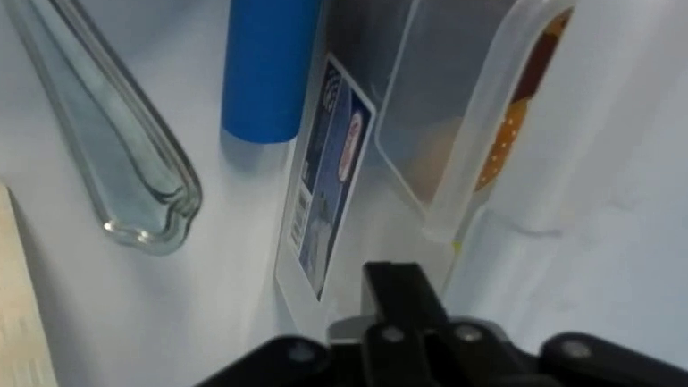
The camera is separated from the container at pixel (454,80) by 17 cm.
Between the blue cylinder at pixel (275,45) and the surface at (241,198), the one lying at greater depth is the surface at (241,198).
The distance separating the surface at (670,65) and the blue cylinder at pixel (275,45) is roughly 12 cm.
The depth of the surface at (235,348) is 34 cm.
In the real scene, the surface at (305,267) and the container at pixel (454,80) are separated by 12 cm, point to point.
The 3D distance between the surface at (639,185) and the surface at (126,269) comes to 20 cm.
